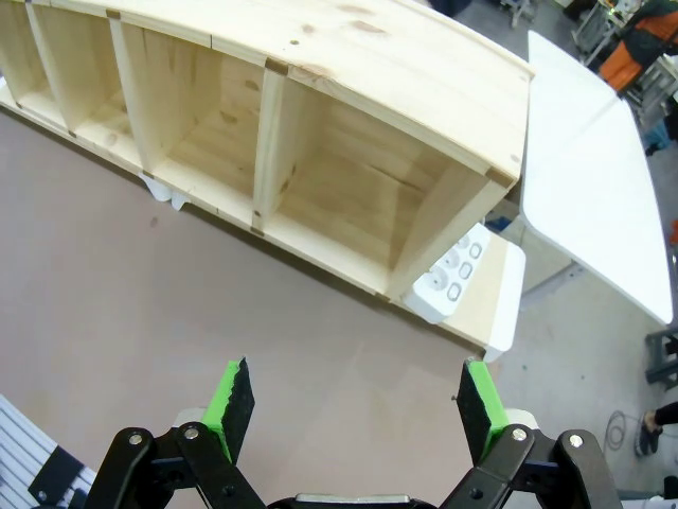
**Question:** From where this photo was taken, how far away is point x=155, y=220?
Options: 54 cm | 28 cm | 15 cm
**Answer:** 54 cm

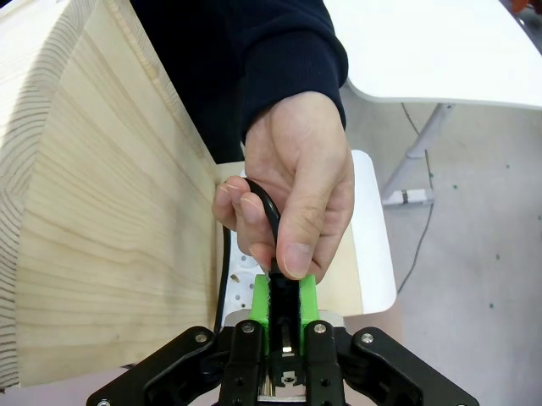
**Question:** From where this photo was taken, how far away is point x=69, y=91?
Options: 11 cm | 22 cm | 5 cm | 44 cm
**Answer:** 11 cm

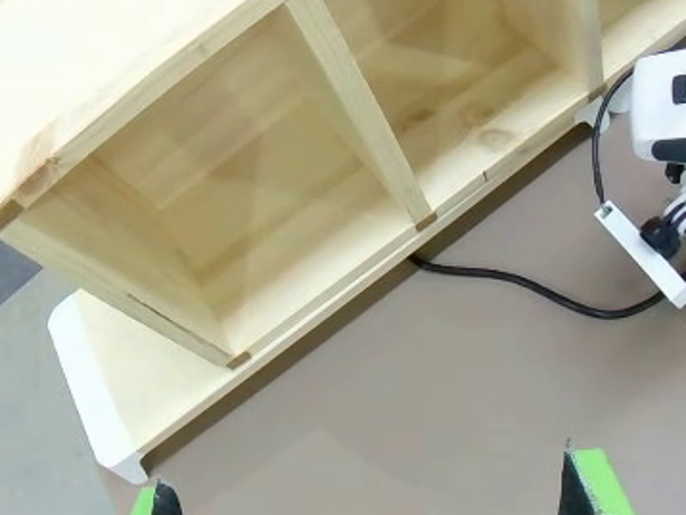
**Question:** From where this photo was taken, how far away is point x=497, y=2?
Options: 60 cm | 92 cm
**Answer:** 60 cm

